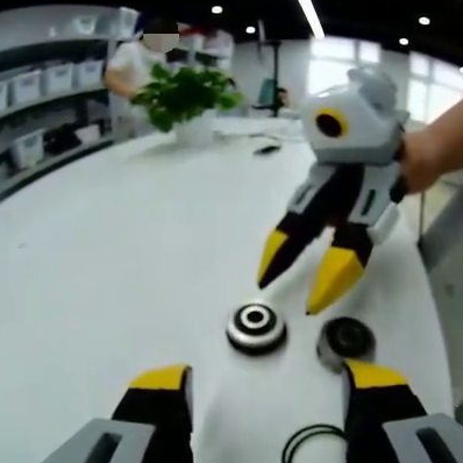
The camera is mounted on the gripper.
**Question:** Any idea how wide the small metal wheel @ (x=255, y=329) is in centimeters?
**Answer:** 3.9

**Question:** Camera-wise, the green leafy plant or the small metal wheel @ (x=255, y=329), which is closer?
**Answer:** small metal wheel

